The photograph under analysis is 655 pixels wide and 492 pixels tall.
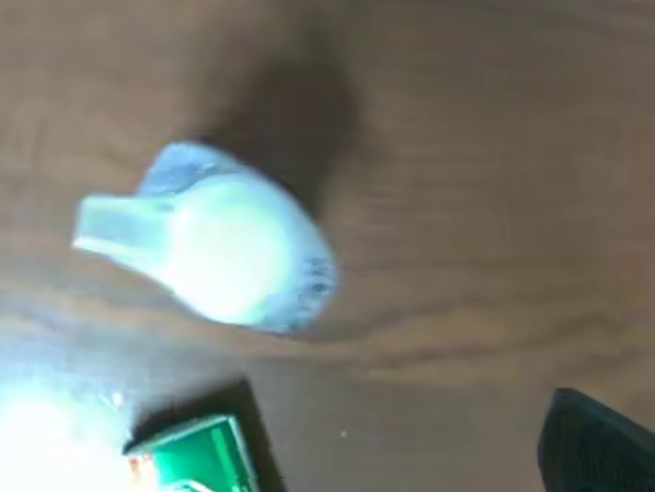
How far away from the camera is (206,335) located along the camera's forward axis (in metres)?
0.311

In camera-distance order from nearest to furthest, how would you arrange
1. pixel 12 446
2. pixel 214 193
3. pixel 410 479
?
pixel 214 193 < pixel 12 446 < pixel 410 479

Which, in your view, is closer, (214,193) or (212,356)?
(214,193)

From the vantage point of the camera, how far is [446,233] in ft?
1.086

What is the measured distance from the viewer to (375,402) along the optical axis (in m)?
0.329

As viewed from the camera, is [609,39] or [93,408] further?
[609,39]

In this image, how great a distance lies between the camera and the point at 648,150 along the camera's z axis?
0.348 meters

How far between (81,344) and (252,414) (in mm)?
93

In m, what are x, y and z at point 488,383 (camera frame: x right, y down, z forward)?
(0.080, 0.070, 0.339)

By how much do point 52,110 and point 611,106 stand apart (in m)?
0.286

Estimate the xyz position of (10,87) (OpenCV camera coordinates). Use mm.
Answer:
(-157, -78, 285)

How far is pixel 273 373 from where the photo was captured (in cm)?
31.9

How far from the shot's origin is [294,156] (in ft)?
1.030

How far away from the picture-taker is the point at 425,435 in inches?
13.18

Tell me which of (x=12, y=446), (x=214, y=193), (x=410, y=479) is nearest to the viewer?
(x=214, y=193)

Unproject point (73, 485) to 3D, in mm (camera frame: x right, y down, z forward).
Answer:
(-127, 120, 303)

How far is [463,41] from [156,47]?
0.157 meters

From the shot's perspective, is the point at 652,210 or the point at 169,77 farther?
the point at 652,210

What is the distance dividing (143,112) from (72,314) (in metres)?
0.107

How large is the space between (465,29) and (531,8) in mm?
36

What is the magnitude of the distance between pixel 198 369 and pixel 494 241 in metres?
0.164

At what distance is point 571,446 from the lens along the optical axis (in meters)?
0.095

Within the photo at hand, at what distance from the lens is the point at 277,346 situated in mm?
318
